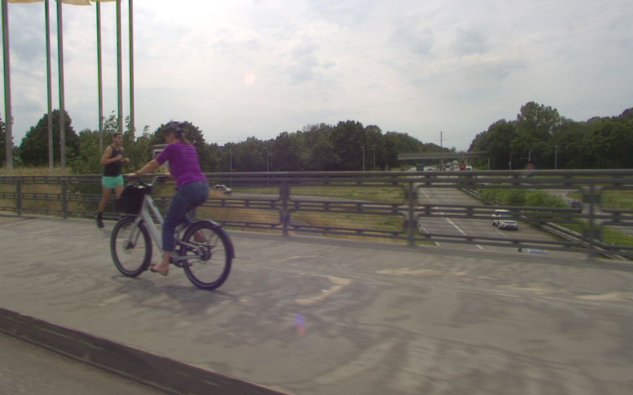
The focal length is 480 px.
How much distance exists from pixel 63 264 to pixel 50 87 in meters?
31.8

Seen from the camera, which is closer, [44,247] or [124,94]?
[44,247]

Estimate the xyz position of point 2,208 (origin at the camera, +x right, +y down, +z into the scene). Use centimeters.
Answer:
(-904, 32, 1273)

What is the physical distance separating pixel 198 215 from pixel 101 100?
3342cm

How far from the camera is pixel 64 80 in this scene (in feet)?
85.7

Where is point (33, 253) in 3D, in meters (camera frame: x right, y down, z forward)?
(-4.53, 0.85, 7.15)

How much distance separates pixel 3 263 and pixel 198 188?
375 centimetres

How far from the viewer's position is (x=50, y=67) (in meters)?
32.3

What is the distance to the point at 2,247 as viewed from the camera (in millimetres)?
7576

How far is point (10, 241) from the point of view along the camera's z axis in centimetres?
808

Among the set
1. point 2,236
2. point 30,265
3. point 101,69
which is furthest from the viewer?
point 101,69

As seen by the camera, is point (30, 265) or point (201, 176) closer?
point (201, 176)

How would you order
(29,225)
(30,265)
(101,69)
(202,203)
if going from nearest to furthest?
(202,203) → (30,265) → (29,225) → (101,69)

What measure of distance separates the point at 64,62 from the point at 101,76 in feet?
25.5

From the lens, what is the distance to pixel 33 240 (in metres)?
8.21

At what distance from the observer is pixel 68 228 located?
9.51 metres

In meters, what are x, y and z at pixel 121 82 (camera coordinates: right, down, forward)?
(-12.59, -7.01, 28.69)

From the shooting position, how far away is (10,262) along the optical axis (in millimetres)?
6467

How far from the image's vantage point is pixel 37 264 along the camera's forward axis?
6.32 meters

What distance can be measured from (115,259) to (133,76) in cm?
2933

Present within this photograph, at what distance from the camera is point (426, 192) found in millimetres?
6969

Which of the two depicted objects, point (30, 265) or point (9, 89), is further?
point (9, 89)

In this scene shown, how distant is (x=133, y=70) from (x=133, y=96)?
1.73m
